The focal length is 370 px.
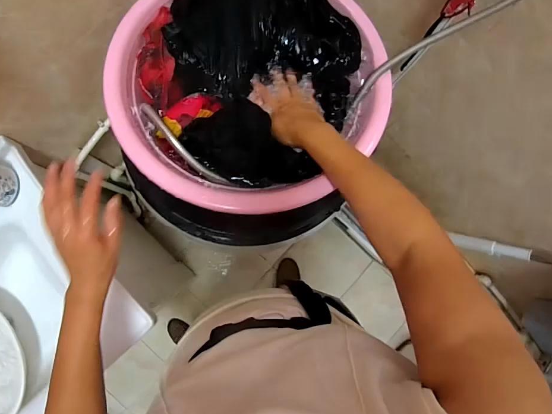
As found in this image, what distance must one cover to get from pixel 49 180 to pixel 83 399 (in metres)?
0.272

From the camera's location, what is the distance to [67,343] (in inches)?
14.67

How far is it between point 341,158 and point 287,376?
27.0 cm

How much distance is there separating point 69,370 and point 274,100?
0.495 meters

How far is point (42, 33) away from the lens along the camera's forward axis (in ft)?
1.631

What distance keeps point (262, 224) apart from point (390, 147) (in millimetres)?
823

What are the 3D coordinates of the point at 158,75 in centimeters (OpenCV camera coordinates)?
(-17.8, -20.2, 51.3)

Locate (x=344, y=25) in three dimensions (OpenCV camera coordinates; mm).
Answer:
(121, -304, 555)

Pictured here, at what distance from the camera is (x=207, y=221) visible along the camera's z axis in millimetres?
641

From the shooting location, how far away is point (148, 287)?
1237 mm

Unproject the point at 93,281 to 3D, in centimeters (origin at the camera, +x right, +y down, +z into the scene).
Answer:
(-21.2, 9.2, 38.7)

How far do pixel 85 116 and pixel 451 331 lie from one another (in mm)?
894

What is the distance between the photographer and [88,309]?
386 mm

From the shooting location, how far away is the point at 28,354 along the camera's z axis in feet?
2.339

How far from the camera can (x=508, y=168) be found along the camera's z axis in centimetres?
86.2

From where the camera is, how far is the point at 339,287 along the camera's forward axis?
1491 millimetres

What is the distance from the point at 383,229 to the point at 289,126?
20.9 centimetres

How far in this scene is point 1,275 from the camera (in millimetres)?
731
